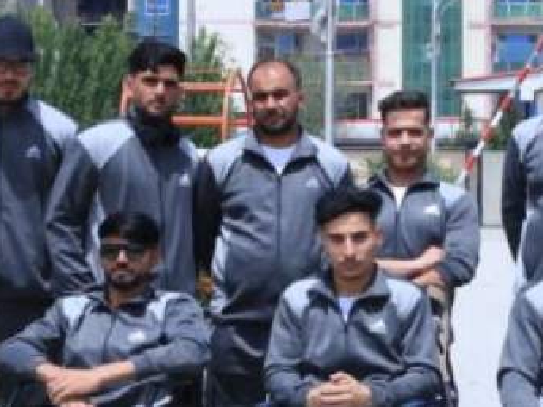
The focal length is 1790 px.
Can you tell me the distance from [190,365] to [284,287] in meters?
0.66

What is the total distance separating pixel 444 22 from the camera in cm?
5986

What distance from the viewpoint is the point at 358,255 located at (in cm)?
618

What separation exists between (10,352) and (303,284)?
103 cm

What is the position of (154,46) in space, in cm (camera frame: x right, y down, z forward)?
(-44, -59, 681)

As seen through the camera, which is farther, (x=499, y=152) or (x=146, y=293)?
(x=499, y=152)

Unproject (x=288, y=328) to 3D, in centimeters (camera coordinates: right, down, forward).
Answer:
(6, 44, 626)

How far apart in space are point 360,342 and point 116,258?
0.89 meters

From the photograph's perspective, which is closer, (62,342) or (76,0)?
(62,342)

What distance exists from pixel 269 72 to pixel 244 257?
0.70 m

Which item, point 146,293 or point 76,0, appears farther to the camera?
point 76,0

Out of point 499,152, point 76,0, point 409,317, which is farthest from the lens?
point 76,0

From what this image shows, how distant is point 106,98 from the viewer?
35.4 m

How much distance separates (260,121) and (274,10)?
179ft

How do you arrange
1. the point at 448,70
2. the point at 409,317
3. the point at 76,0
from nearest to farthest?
the point at 409,317, the point at 448,70, the point at 76,0

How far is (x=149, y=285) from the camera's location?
646 centimetres

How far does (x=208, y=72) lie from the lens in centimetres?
3272

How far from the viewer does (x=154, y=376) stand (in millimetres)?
6161

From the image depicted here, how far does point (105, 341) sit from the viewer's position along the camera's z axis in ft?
20.7

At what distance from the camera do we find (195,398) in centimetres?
660

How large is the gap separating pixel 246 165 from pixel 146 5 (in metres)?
57.0

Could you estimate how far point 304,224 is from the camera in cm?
673

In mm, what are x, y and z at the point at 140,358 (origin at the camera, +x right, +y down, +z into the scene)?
(-443, 526, 6146)
